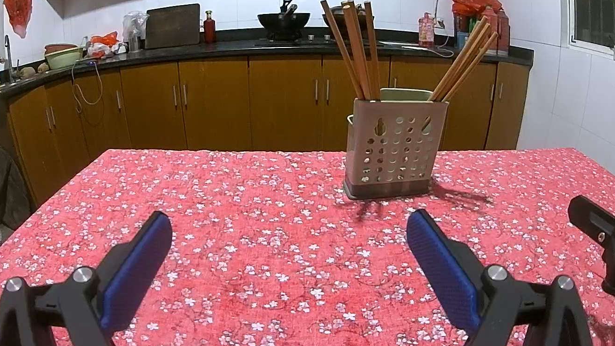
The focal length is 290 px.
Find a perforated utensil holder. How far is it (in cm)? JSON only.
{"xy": [390, 149], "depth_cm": 36.6}
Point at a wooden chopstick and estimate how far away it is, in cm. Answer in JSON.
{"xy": [349, 8], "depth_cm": 26.4}
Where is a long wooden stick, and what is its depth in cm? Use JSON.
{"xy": [326, 8], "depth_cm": 29.1}
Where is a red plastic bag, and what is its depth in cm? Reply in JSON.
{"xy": [468, 4], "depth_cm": 170.0}
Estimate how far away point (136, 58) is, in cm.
140.0
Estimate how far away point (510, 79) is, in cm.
150.6
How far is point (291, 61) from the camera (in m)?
1.447
